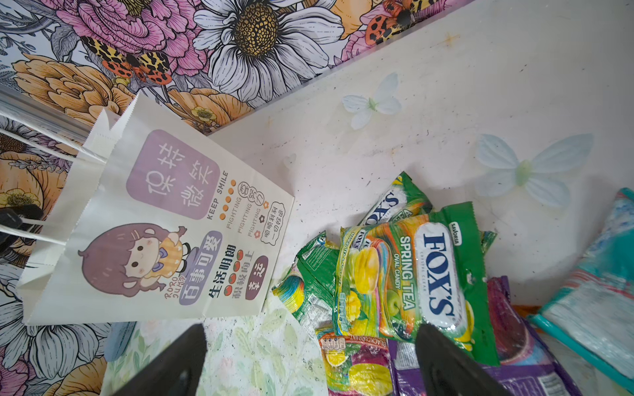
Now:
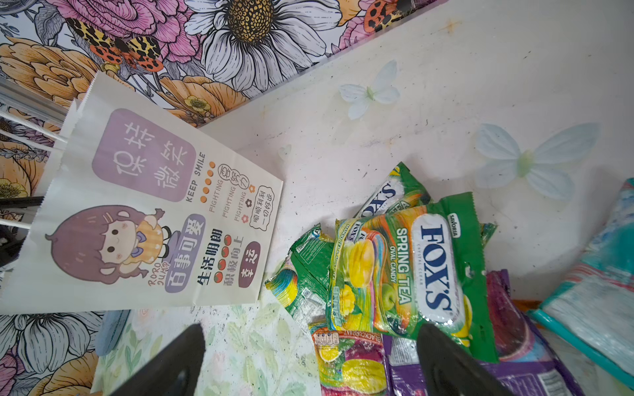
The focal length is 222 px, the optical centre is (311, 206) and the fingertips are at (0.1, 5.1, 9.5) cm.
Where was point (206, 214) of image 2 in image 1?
[223, 231]
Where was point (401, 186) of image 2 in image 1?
[404, 195]
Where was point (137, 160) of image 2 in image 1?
[167, 179]
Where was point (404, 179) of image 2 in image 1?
[406, 188]
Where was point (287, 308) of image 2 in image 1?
[293, 313]
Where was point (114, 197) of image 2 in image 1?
[143, 215]
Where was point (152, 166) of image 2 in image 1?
[180, 185]
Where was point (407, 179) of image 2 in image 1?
[410, 188]
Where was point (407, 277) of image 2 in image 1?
[411, 283]
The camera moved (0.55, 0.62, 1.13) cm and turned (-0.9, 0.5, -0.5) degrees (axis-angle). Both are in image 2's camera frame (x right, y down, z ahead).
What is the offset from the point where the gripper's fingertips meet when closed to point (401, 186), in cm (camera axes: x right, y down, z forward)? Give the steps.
In image 1: (404, 195)
Lens distortion: small
Corrected for the turn = (404, 195) rotated by (0.9, -0.5, 0.5) degrees = (402, 192)
Shift in y = 192 - 186 = 6 px, too small to triangulate
Depth by eye ~ 28.5 cm
Right of the camera = (x - centre x) * depth / focal length = (401 - 311) * 28.5 / 222 = 11.6 cm
Down from the camera = (y - centre y) * depth / focal length = (186 - 206) * 28.5 / 222 = -2.6 cm
From the fingertips = (right, down, depth) - fingertips = (11.6, -2.6, 28.5) - (0.1, 5.1, 9.5) = (11.5, -7.7, 19.0) cm
Between the fingers? no
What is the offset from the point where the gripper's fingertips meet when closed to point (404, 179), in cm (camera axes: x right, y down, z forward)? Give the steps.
In image 1: (406, 188)
Lens distortion: small
Corrected for the turn = (406, 188) rotated by (0.9, -0.5, 0.5) degrees = (404, 185)
Shift in y = 185 - 179 = 6 px, too small to triangulate
Depth by eye ~ 28.6 cm
Right of the camera ~ 12.0 cm
Down from the camera ~ -3.3 cm
From the fingertips = (right, down, depth) - fingertips = (12.0, -3.3, 28.6) - (0.1, 5.1, 9.5) = (11.9, -8.4, 19.1) cm
Between the fingers? no
